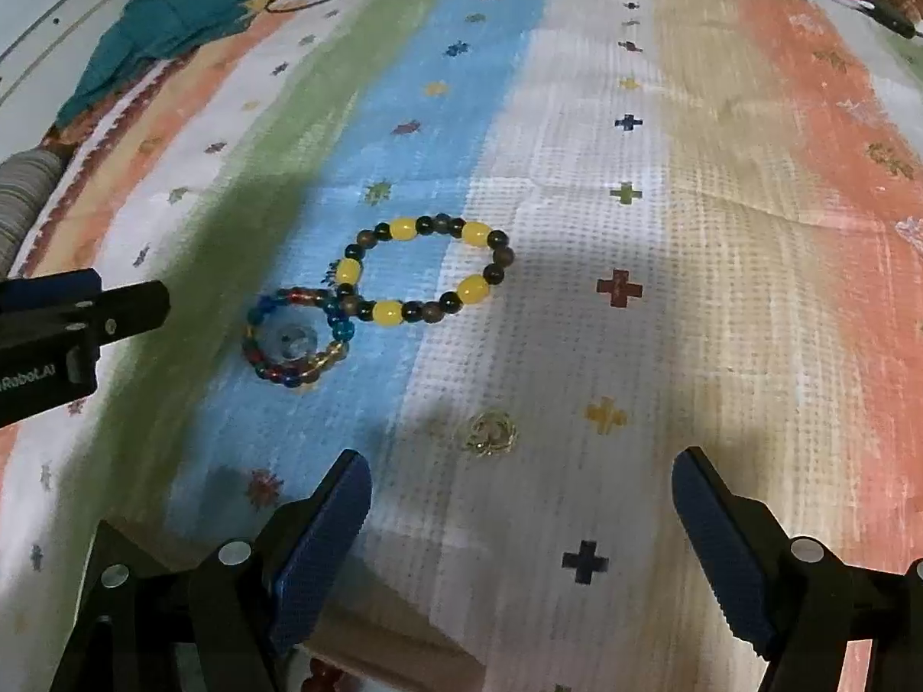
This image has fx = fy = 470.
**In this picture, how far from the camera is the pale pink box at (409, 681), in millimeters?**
91mm

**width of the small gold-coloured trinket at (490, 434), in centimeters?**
1.9cm

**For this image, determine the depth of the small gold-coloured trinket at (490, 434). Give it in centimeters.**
18.2cm

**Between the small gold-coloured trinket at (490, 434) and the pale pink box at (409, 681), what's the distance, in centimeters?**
10.4cm

